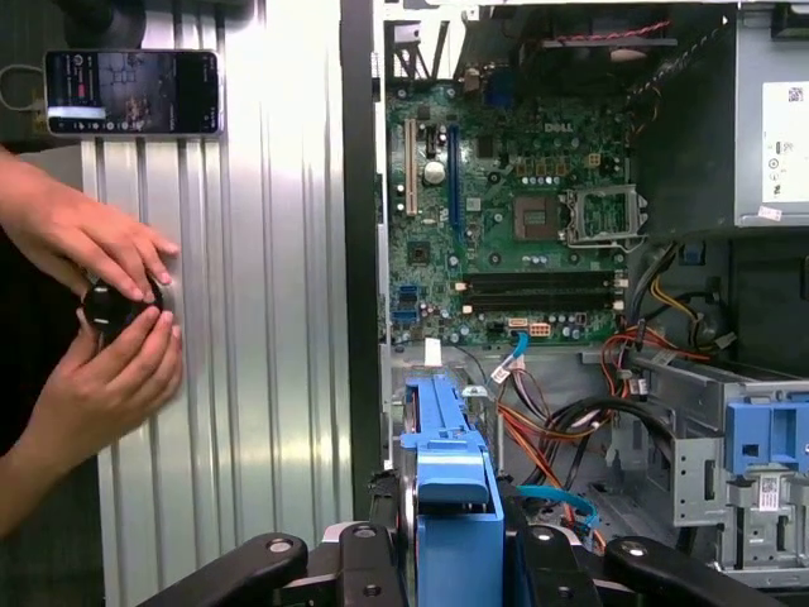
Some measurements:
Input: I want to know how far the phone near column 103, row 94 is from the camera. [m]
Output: 0.465m
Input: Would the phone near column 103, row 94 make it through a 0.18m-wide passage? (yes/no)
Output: yes
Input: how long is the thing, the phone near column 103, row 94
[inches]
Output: 6.5in
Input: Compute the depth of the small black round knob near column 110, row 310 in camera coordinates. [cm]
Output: 43.8cm
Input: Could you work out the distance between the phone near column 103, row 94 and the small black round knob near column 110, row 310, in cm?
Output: 20.6cm
